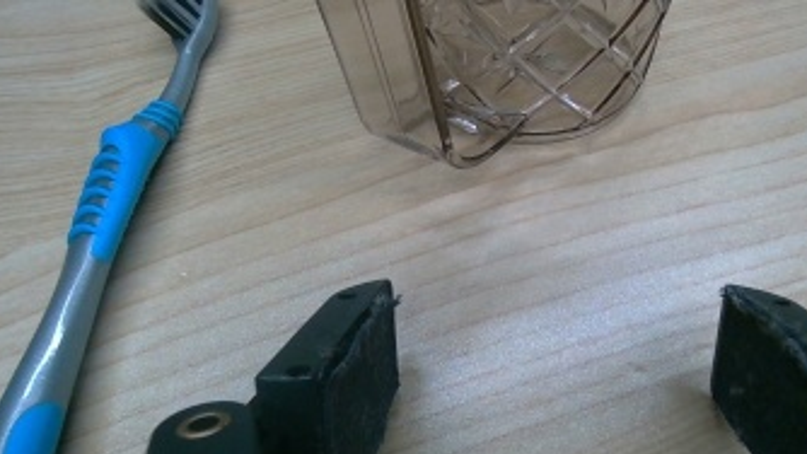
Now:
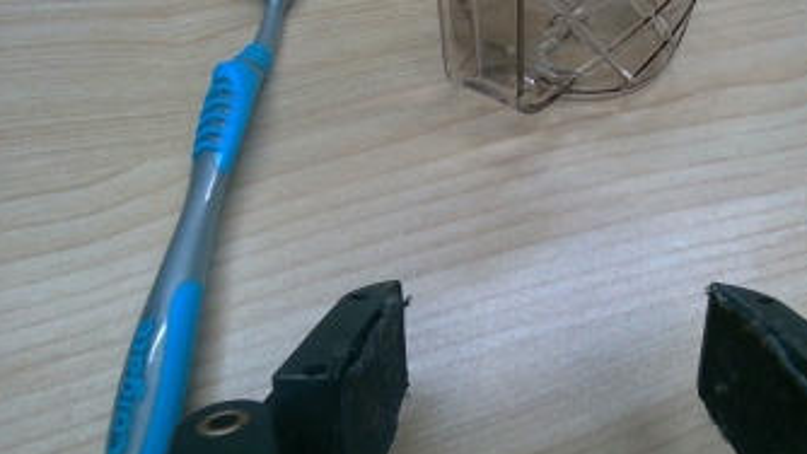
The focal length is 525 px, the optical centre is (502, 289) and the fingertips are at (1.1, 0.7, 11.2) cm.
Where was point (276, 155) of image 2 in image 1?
[179, 229]
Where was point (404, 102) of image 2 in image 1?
[331, 157]
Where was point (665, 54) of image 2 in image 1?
[630, 85]
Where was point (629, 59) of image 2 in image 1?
[586, 94]
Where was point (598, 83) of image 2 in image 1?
[552, 123]
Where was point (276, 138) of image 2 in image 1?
[180, 209]
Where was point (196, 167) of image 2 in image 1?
[69, 255]
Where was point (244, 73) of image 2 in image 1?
[139, 136]
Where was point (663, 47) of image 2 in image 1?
[626, 77]
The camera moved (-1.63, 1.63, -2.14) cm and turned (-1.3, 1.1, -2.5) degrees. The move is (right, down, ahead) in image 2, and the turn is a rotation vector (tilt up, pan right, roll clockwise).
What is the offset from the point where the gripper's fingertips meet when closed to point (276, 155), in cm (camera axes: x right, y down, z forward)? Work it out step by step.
Match in image 1: (179, 229)
Lens distortion: small
Without the rotation = (179, 229) rotated by (1.3, -1.1, 2.5) degrees = (167, 202)
Shift in x = 167 - 276 = -109 px
Pixels from centre = 167 - 502 = -335 px
Depth = (focal length × move right - pixels from centre × move ahead) / shift = (525 × (-1.63) - (-335) × (-2.14)) / (-109) = (-855.75 - 716.9) / (-109) = -1572.65 / (-109) = 14.4 cm
Right of the camera = (x - centre x) × depth / focal length = (276 - 502) × 14.4 / 525 = -6.2 cm
Down from the camera = (y - centre y) × depth / focal length = (155 - 289) × 14.4 / 525 = -3.7 cm
Offset = (right, down, depth) - fingertips = (-6.2, -3.7, 14.4) - (1.1, 0.7, 11.2) = (-7.3, -4.4, 3.2) cm
Between the fingers? no
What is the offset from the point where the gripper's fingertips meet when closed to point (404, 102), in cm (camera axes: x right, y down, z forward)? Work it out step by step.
Match in image 1: (331, 157)
Lens distortion: small
Without the rotation = (331, 157) rotated by (1.3, -1.1, 2.5) degrees = (325, 136)
Shift in x = 325 - 404 = -79 px
Pixels from centre = 325 - 502 = -177 px
Depth = (focal length × move right - pixels from centre × move ahead) / shift = (525 × (-1.63) - (-177) × (-2.14)) / (-79) = (-855.75 - 378.78) / (-79) = -1234.53 / (-79) = 15.6 cm
Right of the camera = (x - centre x) × depth / focal length = (404 - 502) × 15.6 / 525 = -2.9 cm
Down from the camera = (y - centre y) × depth / focal length = (102 - 289) × 15.6 / 525 = -5.6 cm
Offset = (right, down, depth) - fingertips = (-2.9, -5.6, 15.6) - (1.1, 0.7, 11.2) = (-4.0, -6.3, 4.4) cm
Between the fingers? no
